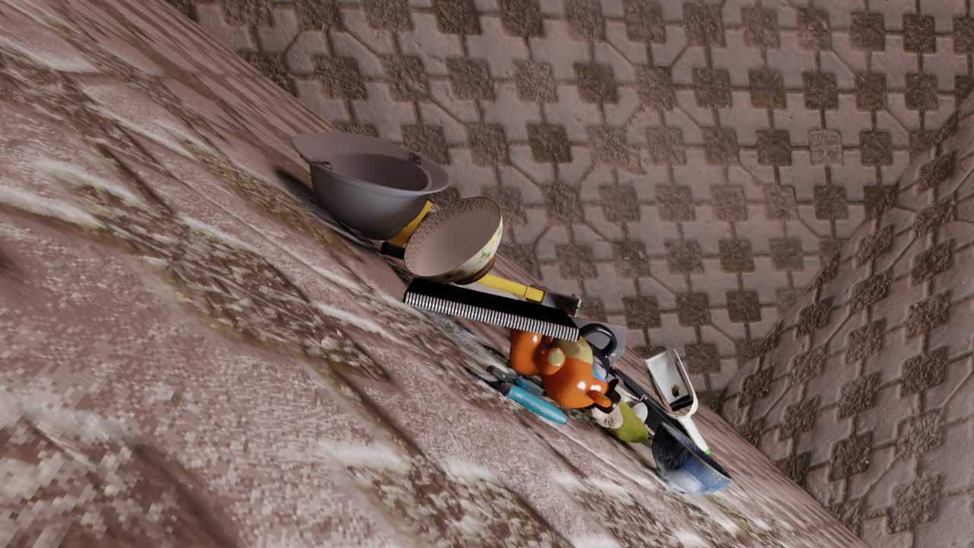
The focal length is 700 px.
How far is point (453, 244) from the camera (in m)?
0.903
